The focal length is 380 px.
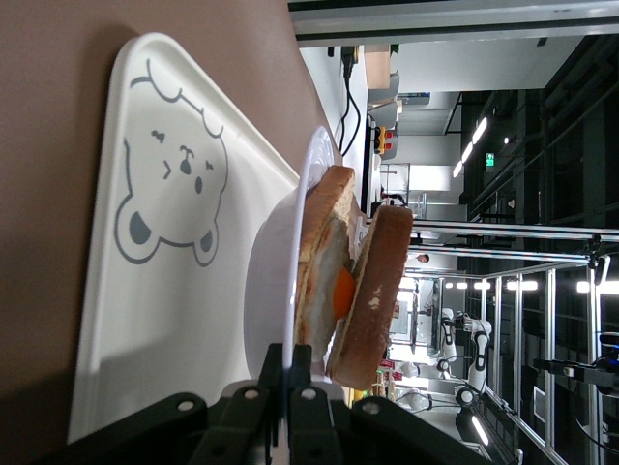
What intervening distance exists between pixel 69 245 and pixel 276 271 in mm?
82

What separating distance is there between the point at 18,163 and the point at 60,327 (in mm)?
63

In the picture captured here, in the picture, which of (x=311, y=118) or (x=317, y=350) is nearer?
(x=317, y=350)

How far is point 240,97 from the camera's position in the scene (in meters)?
0.299

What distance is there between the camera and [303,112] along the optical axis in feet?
1.630

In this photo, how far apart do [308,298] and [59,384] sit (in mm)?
105

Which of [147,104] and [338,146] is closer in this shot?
[147,104]

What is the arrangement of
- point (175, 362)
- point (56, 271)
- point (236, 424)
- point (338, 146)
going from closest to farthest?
1. point (236, 424)
2. point (56, 271)
3. point (175, 362)
4. point (338, 146)

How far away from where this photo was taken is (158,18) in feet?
0.636

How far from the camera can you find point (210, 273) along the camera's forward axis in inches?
10.26

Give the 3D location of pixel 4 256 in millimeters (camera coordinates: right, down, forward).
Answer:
(-101, 6, 122)

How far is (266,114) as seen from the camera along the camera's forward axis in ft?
1.180

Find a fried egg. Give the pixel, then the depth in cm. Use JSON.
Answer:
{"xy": [340, 294], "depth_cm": 18.6}

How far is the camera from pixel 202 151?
242 millimetres

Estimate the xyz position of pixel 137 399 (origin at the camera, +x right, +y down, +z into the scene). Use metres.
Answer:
(-0.089, 0.082, 0.189)

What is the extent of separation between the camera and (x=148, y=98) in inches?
7.32

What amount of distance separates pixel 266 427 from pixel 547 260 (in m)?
2.125

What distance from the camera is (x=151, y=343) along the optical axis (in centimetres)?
19.7
